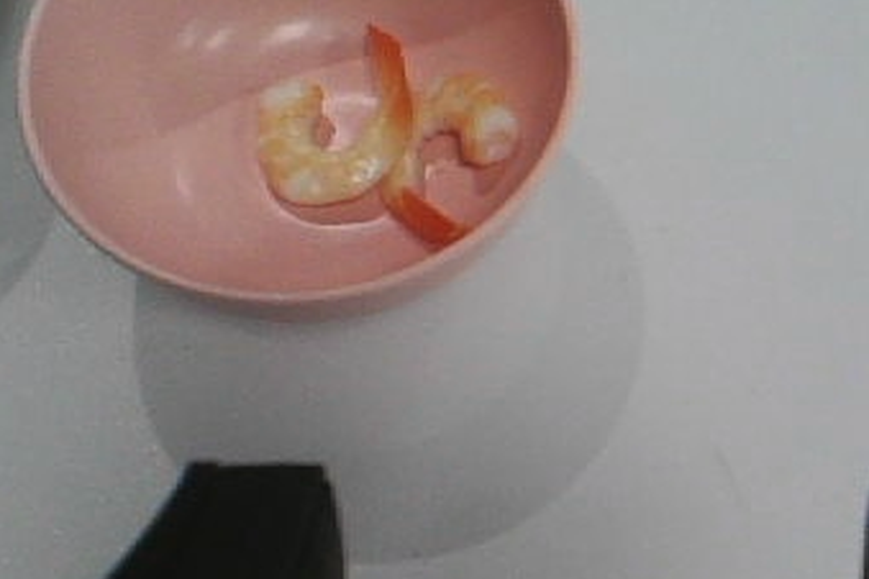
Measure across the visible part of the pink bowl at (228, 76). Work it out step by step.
Physical span ≈ 13.1 cm
Edge pixels: (21, 76), (572, 76)
Span in the image = 572 − 21 = 551 px
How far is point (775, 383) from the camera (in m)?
0.342
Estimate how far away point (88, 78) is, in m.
0.321
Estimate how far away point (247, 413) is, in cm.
33.0
